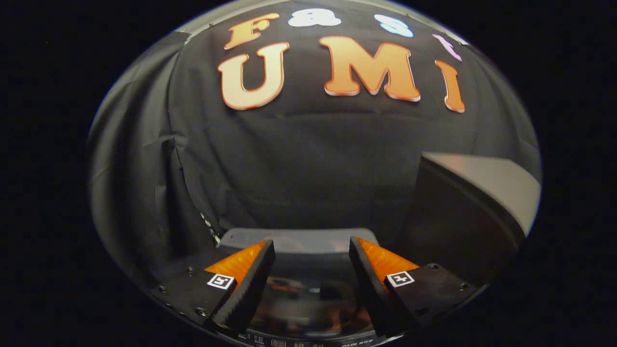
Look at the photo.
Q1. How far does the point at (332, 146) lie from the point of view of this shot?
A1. ~52.9 cm

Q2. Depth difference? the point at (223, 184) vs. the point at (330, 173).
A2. ~8.7 cm

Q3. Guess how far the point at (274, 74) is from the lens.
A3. ~43.7 cm

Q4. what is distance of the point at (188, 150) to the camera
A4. ~54.5 cm

